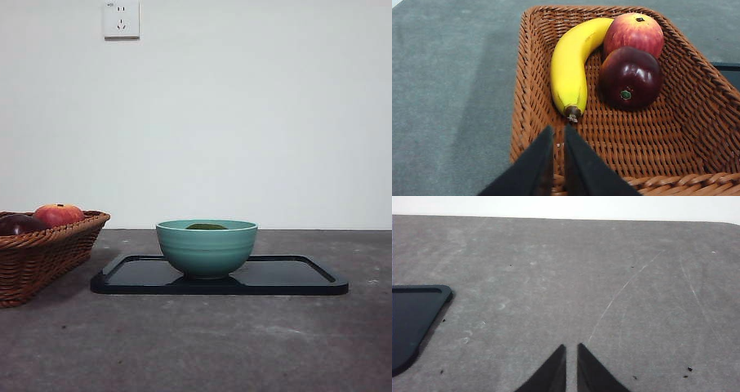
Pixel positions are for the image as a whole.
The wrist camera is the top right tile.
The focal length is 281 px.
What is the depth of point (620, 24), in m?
0.333
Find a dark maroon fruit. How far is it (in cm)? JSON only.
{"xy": [630, 76], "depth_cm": 27.2}
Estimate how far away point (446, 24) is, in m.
0.477
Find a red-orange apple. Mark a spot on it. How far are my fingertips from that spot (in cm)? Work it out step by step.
Where the fingertips would meet: at (561, 133), depth: about 12.3 cm
Red-orange apple: at (634, 32), depth: about 31.8 cm
Forward = object depth - fingertip depth = 31.8 - 12.3 = 19.5 cm
Right of the fingertips: about 8.4 cm
Down from the fingertips: about -6.7 cm
Distance = sqrt(forward^2 + right^2 + down^2) = sqrt(19.5^2 + 8.4^2 + (-6.7)^2) = 22.3 cm
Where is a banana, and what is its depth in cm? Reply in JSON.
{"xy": [569, 66], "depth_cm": 29.3}
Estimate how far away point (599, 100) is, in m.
0.311
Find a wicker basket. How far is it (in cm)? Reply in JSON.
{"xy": [536, 102], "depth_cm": 24.3}
